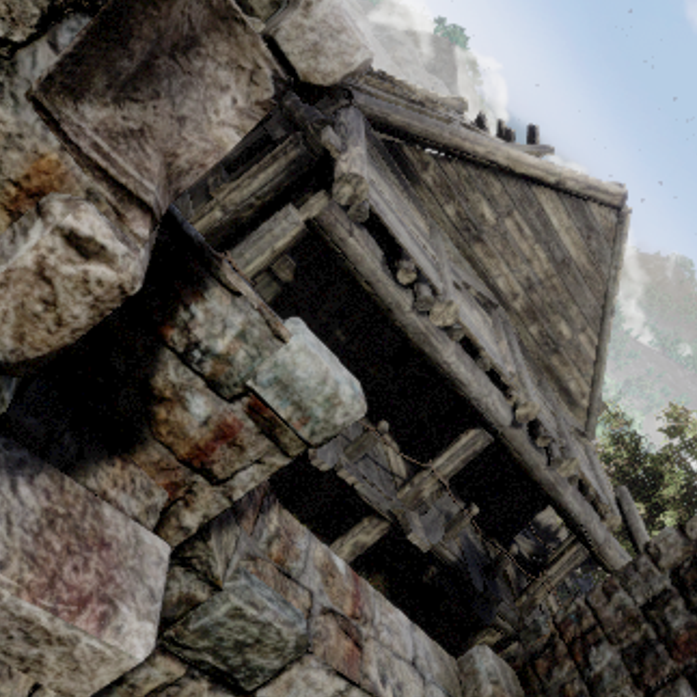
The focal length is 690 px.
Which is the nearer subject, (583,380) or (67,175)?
(67,175)

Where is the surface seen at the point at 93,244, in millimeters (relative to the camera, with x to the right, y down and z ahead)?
(-558, -227, 1707)

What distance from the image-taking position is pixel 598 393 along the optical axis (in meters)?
14.0

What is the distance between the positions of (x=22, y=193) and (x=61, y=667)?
4.72 ft

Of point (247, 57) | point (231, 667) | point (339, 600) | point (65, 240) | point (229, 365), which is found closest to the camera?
point (65, 240)

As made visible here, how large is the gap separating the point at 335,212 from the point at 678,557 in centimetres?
563

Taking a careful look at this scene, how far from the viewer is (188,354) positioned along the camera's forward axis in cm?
283

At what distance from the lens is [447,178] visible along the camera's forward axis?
1144cm

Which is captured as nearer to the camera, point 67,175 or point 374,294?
point 67,175

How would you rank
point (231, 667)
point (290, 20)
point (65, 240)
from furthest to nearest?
point (231, 667), point (290, 20), point (65, 240)

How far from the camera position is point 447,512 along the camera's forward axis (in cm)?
1247

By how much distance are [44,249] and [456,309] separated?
8.30 meters

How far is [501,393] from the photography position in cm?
1062

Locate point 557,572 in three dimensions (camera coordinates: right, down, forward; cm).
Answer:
(416, 444, 1286)

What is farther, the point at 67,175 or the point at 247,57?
the point at 247,57

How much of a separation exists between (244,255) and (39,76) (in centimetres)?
710

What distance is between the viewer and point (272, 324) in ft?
9.26

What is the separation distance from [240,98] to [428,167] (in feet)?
31.5

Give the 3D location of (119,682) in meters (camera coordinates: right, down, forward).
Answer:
(-1.20, 1.81, 3.84)

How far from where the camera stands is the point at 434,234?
11134mm

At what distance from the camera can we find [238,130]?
2119mm

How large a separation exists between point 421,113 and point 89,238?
33.2 ft

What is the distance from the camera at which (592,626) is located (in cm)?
522
